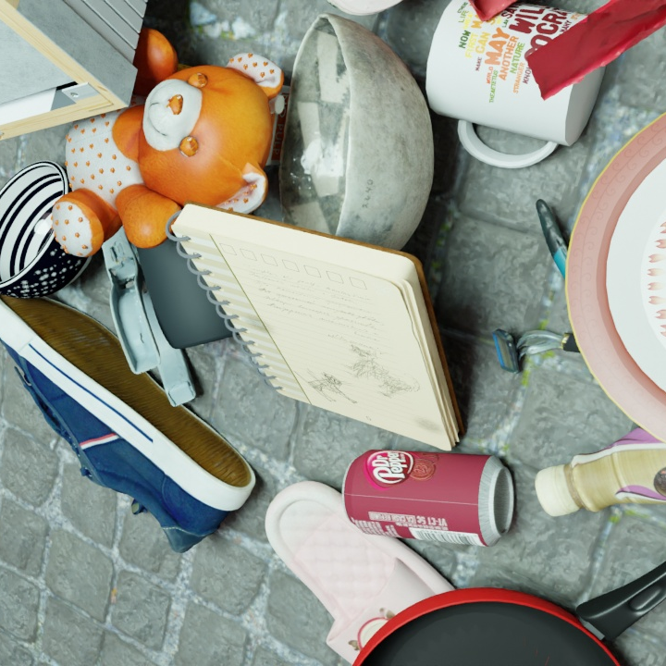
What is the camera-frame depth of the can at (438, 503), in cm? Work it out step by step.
Edges: (342, 491), (514, 502)
Actual size across the view ≈ 12.6 cm
Size in pixels = √((514 - 342)² + (502 - 491)²) = 172 px
Focal length ≈ 850 px
Depth = focal length · actual size / size in pixels = 850 · 12.6 / 172 = 62.3 cm
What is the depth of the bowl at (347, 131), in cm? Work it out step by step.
Edges: (353, 20), (353, 240)
Actual size across the view ≈ 14.5 cm
Size in pixels = 240 - 20 = 220 px
Depth = focal length · actual size / size in pixels = 850 · 14.5 / 220 = 56.0 cm
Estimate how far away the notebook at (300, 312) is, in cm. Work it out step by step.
Edges: (183, 207), (459, 440)
Actual size across the view ≈ 24.1 cm
Size in pixels = √((459 - 183)² + (440 - 207)²) = 361 px
Depth = focal length · actual size / size in pixels = 850 · 24.1 / 361 = 56.7 cm
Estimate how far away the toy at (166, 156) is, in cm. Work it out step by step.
Edges: (67, 143), (272, 143)
Actual size across the view ≈ 14.5 cm
Size in pixels = 272 - 67 = 205 px
Depth = focal length · actual size / size in pixels = 850 · 14.5 / 205 = 60.1 cm
